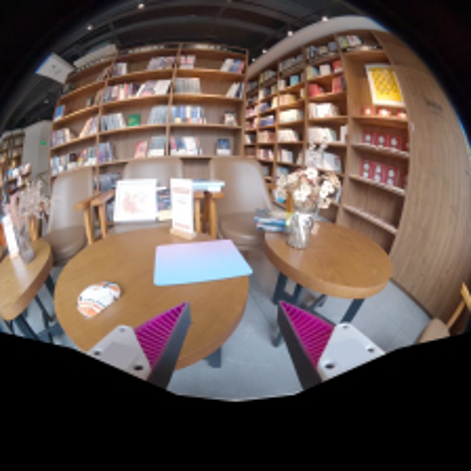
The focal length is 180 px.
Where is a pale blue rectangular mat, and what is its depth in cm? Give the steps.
Pixel: (202, 263)
Edges: (154, 266), (242, 258)
Span in the image = √((242 − 154)² + (266 − 258)²) = 88 px
True span ≈ 25.8 cm
Depth = focal length × true span / span in the image = 180 × 25.8 / 88 = 52.8 cm
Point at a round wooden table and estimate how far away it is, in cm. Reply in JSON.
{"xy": [127, 274], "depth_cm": 42.7}
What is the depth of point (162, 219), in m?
1.075
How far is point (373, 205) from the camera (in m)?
1.708
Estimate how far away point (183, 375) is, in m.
0.593
